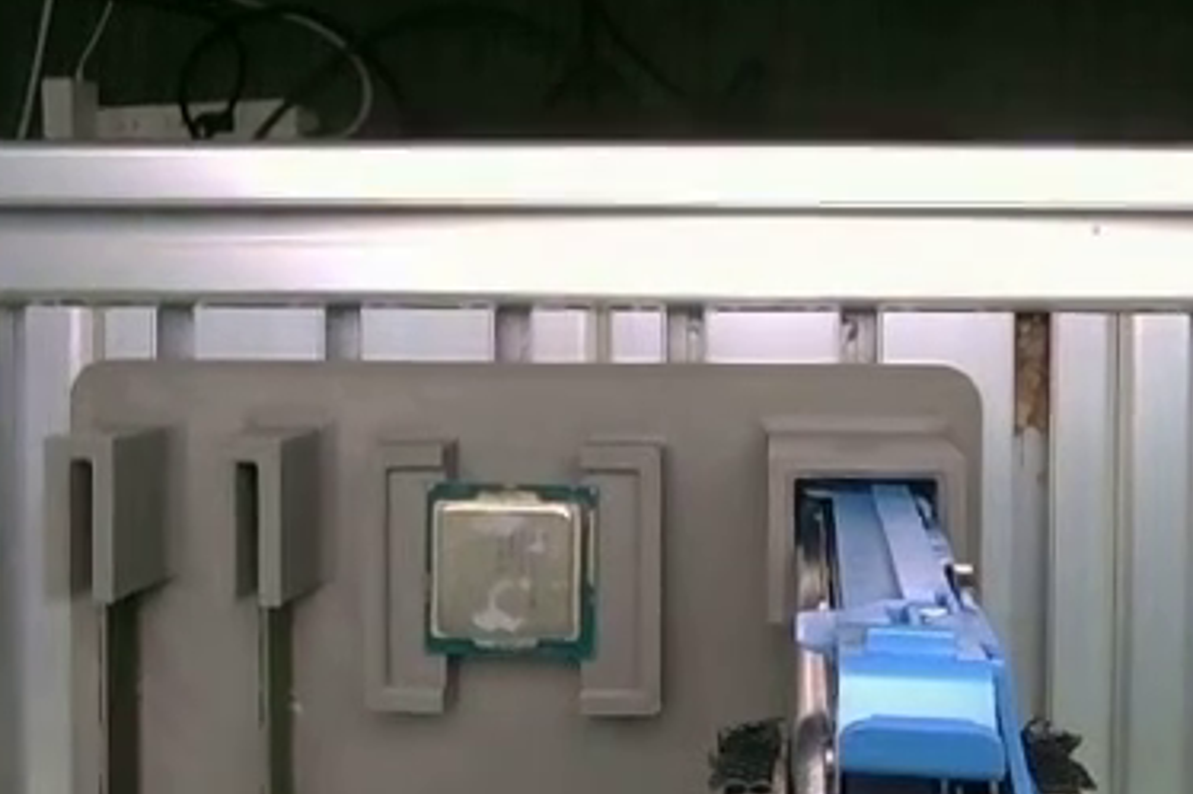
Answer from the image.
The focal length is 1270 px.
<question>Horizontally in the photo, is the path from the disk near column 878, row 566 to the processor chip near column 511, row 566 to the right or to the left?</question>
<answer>left</answer>
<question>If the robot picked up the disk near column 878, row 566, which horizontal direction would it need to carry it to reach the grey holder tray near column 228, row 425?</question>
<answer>left</answer>
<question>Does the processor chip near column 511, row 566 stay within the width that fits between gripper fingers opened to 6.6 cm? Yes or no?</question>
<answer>yes</answer>
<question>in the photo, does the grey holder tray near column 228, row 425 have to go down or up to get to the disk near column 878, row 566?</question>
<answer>down</answer>
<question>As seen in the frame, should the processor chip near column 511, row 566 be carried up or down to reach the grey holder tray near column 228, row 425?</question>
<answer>up</answer>
